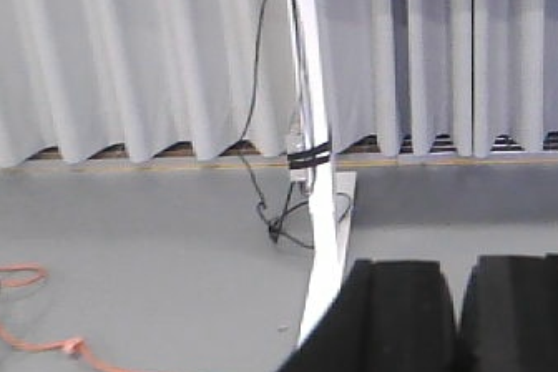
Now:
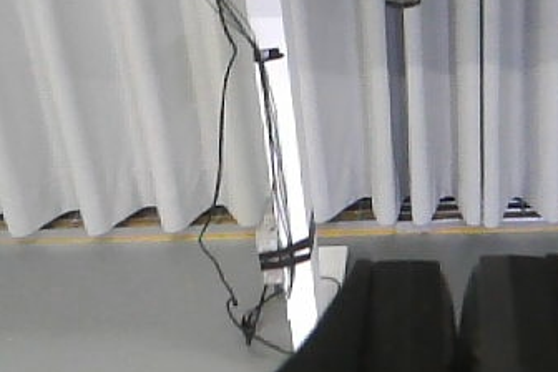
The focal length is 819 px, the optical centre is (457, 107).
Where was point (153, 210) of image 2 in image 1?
[188, 143]
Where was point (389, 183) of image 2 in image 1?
[392, 119]
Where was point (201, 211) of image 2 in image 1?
[229, 145]
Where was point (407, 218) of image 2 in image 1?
[408, 151]
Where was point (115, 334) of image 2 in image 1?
[161, 238]
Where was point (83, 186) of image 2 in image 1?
[128, 121]
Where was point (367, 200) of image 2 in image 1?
[373, 137]
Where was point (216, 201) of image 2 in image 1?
[243, 136]
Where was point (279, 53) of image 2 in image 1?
out of view
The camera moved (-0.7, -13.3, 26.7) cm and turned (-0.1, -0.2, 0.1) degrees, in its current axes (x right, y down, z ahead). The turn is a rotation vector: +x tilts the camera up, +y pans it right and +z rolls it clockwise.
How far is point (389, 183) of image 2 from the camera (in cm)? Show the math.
Same point in image 1: (392, 119)
Lens distortion: small
With the camera's turn undone = (392, 119) rotated by (0.1, 0.2, -0.1) degrees = (395, 118)
Disparity in y = 118 - 183 = -65 px
Pixels from centre = 118 - 107 = 11 px
Depth = (focal length * move down - pixels from centre * move ahead) / disparity = (819 * (-13.3) - 11 * 26.7) / (-65) = (-10892.7 - 293.7) / (-65) = -11186.4 / (-65) = 172.1 cm
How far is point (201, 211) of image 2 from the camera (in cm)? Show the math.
Same point in image 1: (229, 145)
Lens distortion: small
With the camera's turn undone = (229, 145) rotated by (0.1, 0.2, -0.1) degrees = (232, 144)
Disparity in y = 144 - 211 = -67 px
Pixels from centre = 144 - 107 = 37 px
Depth = (focal length * move down - pixels from centre * move ahead) / disparity = (819 * (-13.3) - 37 * 26.7) / (-67) = (-10892.7 - 987.9) / (-67) = -11880.6 / (-67) = 177.3 cm
